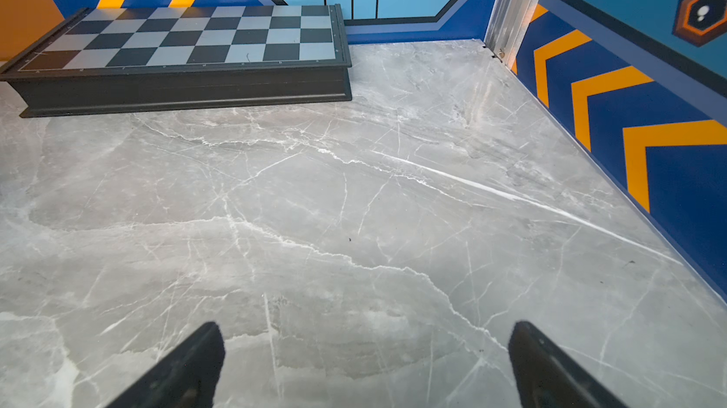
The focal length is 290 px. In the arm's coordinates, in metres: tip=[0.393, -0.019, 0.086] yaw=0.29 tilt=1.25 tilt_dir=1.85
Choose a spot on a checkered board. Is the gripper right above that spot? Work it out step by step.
Checkered board: at (165, 37)
Going straight down, the gripper lands at: (364, 390)
Offset right in the picture ≈ -0.217 m
Offset up in the picture ≈ 0.284 m
Picture right, in the arm's axes = (cos(yaw), sin(yaw)) = (cos(0.29), sin(0.29)) = (0.958, 0.286)
Picture up, in the arm's axes = (-sin(yaw), cos(yaw)) = (-0.286, 0.958)
Move = offset right · picture right + offset up · picture up = -0.217 · (0.958, 0.286) + 0.284 · (-0.286, 0.958) = (-0.289, 0.210) m
New position = tip + move = (0.393, -0.019) + (-0.289, 0.210) = (0.104, 0.191) m
Length of the move = √((-0.289)² + 0.210²) = 0.357 m
Lined up (within 0.02 m)? 0.357 ≥ 0.02, so no
